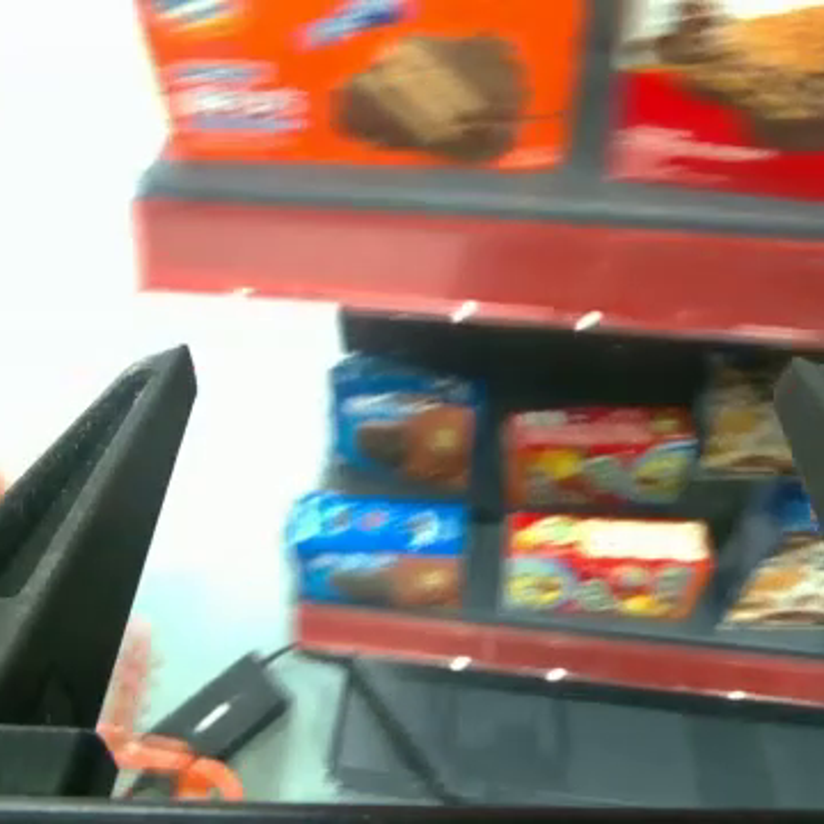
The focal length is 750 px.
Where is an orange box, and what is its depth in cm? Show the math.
Position in the image: (305, 81)
Endpoints: (161, 84), (575, 84)
Span in pixels = 575 - 161 = 414 px
Physical span: about 16.2 cm
Depth = focal length * physical span / span in pixels = 750 * 16.2 / 414 = 29.3 cm
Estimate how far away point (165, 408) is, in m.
0.12
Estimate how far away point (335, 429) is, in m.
0.64
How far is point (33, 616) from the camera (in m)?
0.07
